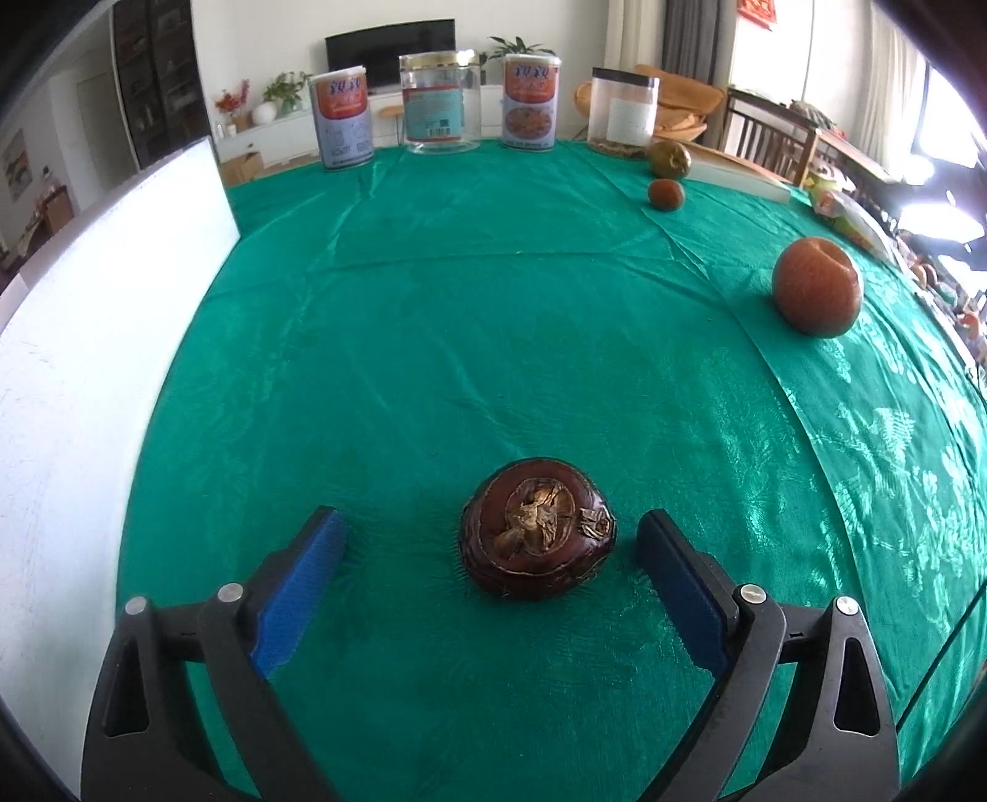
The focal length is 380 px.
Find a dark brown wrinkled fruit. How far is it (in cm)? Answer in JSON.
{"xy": [536, 530], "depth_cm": 9.2}
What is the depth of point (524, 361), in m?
0.158
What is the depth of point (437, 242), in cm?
22.1
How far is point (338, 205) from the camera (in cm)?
27.0
